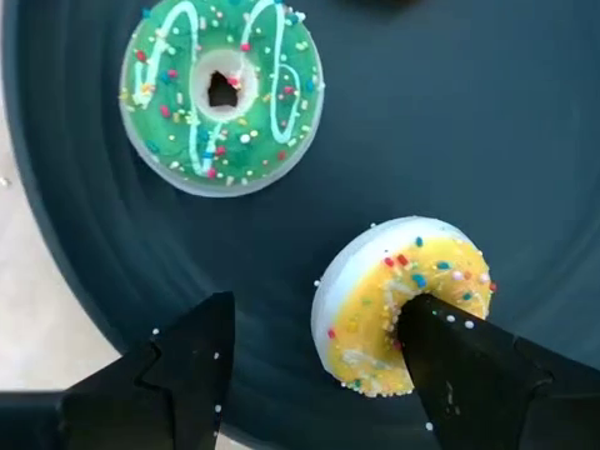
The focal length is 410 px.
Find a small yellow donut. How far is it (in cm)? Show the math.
Location: (379, 313)
Opposite edges: (327, 370), (463, 234)
Size in the image = √((463 − 327)² + (370 − 234)²) = 192 px
Actual size ≈ 4.7 cm
Distance from the camera = focal length × actual size ÷ size in the image = 410 × 4.7 ÷ 192 = 10.0 cm
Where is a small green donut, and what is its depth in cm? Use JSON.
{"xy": [221, 94], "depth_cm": 9.6}
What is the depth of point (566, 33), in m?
0.12
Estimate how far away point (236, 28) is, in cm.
9.2
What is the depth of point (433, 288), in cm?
9.6
